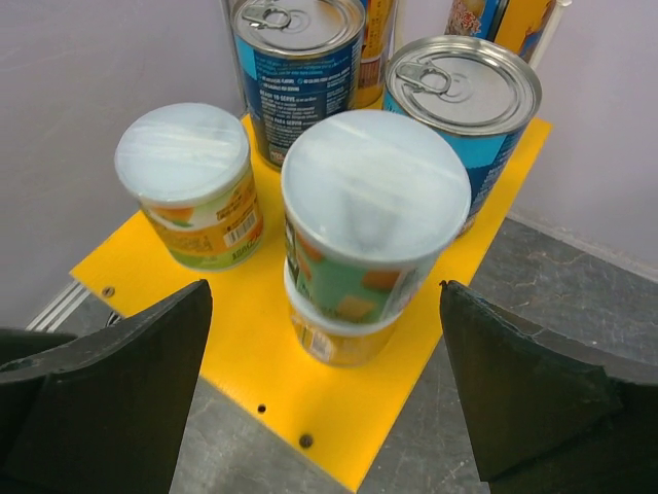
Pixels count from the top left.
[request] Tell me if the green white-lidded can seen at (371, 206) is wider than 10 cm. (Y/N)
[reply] N.
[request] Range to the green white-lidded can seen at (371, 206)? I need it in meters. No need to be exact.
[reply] 0.14 m.
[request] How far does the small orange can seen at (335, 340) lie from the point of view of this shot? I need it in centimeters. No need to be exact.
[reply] 20 cm.
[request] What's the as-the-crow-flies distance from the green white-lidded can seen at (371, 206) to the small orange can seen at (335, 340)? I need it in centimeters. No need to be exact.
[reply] 9 cm.
